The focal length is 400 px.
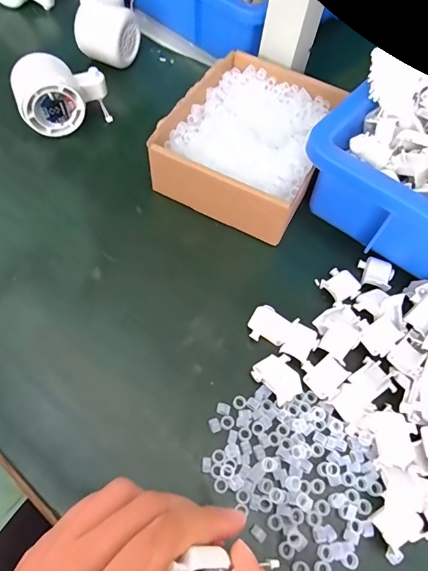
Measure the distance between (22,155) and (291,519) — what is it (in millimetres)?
394

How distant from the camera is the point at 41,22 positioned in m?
0.523

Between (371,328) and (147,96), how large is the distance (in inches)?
13.93

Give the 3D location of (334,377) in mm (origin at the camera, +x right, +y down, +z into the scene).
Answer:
(87, 67, 286)

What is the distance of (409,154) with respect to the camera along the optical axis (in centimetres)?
31.8

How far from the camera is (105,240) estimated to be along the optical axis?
1.119ft

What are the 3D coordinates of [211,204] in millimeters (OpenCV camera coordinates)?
(-2, -72, 355)

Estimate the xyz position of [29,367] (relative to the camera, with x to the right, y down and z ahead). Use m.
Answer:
(-0.127, 0.057, 0.275)

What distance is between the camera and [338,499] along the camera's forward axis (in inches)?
9.92

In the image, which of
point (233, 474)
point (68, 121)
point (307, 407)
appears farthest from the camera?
point (68, 121)

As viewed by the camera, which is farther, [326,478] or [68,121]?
[68,121]

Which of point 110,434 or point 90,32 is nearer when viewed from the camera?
point 110,434

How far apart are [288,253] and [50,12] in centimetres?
46.4

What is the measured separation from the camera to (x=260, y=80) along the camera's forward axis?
40.0 centimetres

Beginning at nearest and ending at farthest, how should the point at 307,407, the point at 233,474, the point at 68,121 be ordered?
1. the point at 233,474
2. the point at 307,407
3. the point at 68,121

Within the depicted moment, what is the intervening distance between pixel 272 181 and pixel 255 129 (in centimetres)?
7.1

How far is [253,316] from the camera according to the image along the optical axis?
309mm

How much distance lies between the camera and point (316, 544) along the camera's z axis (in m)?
0.240

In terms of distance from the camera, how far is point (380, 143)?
0.316 metres

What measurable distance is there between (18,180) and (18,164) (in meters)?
0.016

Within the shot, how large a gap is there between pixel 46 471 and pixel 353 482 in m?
0.193

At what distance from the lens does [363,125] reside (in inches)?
12.48

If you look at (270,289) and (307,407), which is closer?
(307,407)
